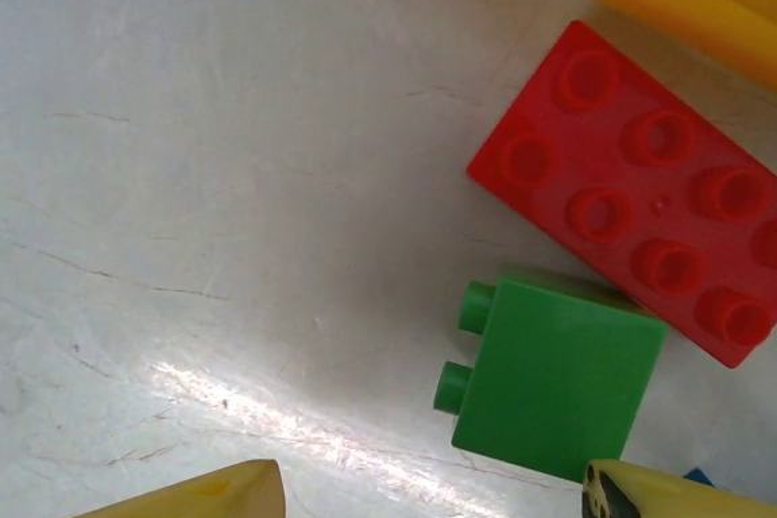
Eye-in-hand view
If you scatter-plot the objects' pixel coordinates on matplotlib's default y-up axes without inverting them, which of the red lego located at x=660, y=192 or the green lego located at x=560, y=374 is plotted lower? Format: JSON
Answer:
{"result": "the red lego"}
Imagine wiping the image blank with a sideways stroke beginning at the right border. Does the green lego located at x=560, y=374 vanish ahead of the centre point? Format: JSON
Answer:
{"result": "yes"}
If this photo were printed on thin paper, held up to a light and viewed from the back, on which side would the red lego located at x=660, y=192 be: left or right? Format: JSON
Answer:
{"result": "left"}
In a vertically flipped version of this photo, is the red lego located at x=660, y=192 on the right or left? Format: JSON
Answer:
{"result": "right"}
